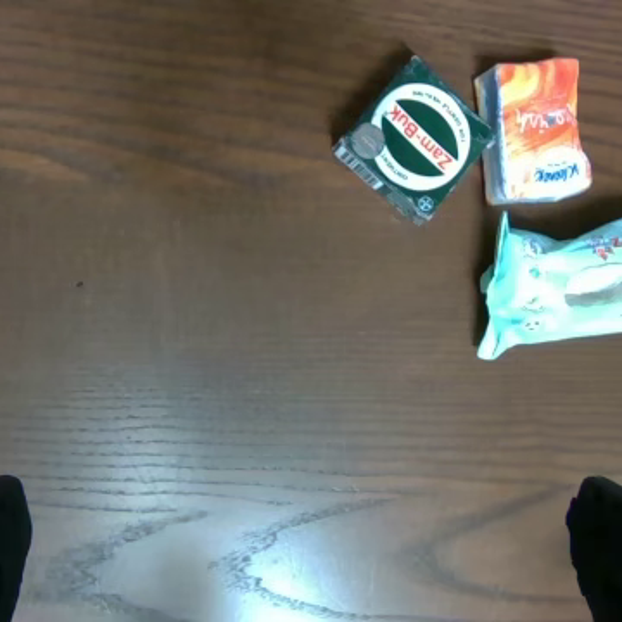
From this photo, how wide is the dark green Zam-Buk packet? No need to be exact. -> Probably around 62 millimeters.
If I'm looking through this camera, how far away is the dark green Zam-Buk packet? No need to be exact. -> Approximately 297 millimeters.
